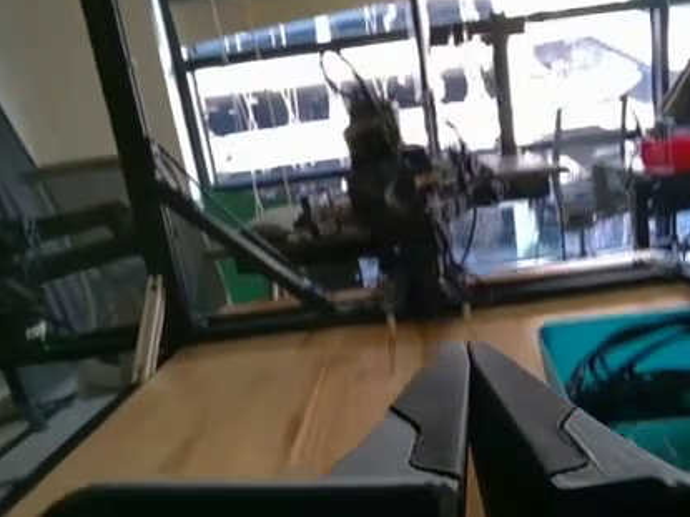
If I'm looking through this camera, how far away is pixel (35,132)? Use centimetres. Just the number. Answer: 345.2
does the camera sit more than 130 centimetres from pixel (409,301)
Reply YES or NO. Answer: NO
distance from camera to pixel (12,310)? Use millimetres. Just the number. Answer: 864
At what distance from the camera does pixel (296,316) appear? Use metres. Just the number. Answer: 0.822
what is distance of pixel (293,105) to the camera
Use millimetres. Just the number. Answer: 3735
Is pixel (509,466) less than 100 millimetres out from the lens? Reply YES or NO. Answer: YES
